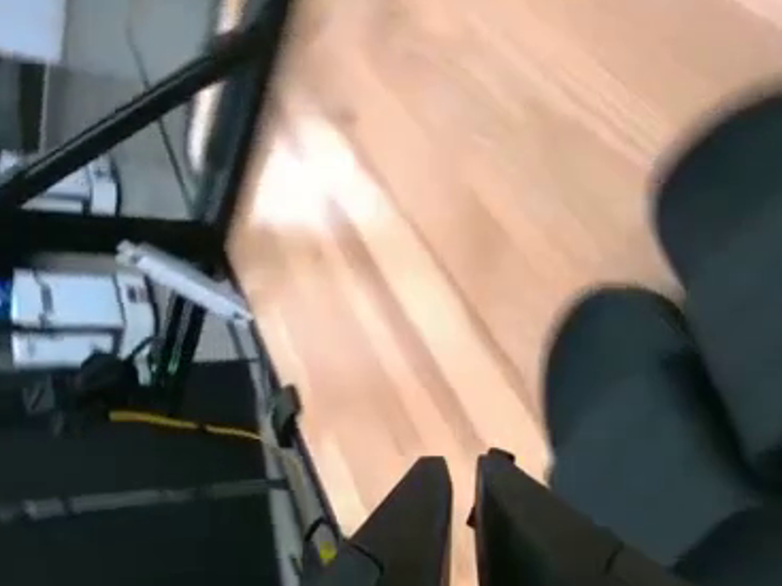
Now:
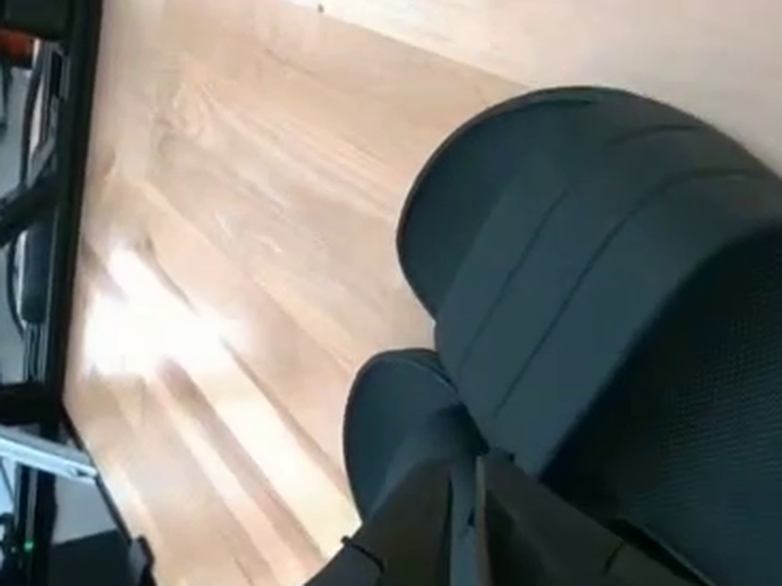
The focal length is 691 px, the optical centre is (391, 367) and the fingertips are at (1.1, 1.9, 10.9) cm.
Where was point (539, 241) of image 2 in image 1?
out of view
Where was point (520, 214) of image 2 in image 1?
out of view
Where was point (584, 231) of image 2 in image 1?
out of view
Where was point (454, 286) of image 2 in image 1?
[719, 256]
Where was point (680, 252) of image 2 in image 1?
out of view
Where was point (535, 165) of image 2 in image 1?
out of view
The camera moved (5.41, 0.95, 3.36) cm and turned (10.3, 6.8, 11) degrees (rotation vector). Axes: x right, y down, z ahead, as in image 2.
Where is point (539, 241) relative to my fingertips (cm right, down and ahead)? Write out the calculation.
Match in image 1: out of view, so can't triangulate
Depth by eye ≈ 16.5 cm
Right of the camera = (x − centre x) × depth ÷ focal length = (539 − 391) × 16.5 ÷ 691 = 3.5 cm
Down from the camera = (y − centre y) × depth ÷ focal length = (241 − 367) × 16.5 ÷ 691 = -3.0 cm
Offset = (right, down, depth) − fingertips = (3.5, -3.0, 16.5) − (1.1, 1.9, 10.9) = (2.4, -4.9, 5.6) cm
Between the fingers? no
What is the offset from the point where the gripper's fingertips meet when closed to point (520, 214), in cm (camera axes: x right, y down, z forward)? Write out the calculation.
Match in image 1: out of view, so can't triangulate
Depth by eye ≈ 17.1 cm
Right of the camera = (x − centre x) × depth ÷ focal length = (520 − 391) × 17.1 ÷ 691 = 3.2 cm
Down from the camera = (y − centre y) × depth ÷ focal length = (214 − 367) × 17.1 ÷ 691 = -3.8 cm
Offset = (right, down, depth) − fingertips = (3.2, -3.8, 17.1) − (1.1, 1.9, 10.9) = (2.1, -5.7, 6.2) cm
Between the fingers? no
